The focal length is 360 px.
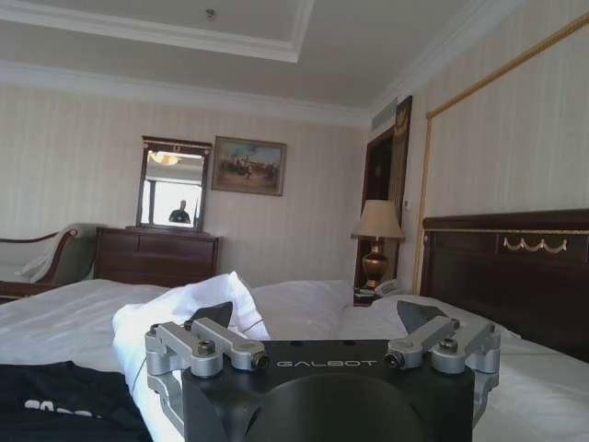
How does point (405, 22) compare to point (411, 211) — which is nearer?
point (405, 22)

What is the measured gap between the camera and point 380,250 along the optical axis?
2926mm

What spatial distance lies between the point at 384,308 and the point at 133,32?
9.582 ft

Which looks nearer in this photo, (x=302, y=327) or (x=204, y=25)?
(x=302, y=327)

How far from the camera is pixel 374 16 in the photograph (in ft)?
7.995

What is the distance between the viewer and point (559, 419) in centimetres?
84.8

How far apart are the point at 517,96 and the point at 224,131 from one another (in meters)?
2.987

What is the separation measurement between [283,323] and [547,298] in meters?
1.105

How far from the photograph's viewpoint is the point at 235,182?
4.056m

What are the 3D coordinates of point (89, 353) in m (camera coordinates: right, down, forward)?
(-0.586, 0.361, 1.021)

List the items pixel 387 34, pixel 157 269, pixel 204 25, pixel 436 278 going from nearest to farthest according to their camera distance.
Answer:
pixel 436 278, pixel 387 34, pixel 204 25, pixel 157 269

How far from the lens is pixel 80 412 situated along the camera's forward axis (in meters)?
0.706

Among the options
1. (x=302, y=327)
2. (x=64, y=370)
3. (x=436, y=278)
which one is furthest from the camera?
(x=436, y=278)

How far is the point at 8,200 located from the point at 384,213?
380.7 centimetres

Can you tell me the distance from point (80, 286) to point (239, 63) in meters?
2.397

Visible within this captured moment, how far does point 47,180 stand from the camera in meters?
3.810

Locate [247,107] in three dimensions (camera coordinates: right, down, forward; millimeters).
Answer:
(-554, -1337, 4081)

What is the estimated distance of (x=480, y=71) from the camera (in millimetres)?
2117

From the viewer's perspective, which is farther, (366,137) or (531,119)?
(366,137)

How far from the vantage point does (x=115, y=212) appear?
3.898m

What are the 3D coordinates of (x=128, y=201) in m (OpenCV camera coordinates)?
(-1.818, -0.268, 3.915)

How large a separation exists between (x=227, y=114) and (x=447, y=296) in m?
3.023

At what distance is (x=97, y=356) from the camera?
1.009m
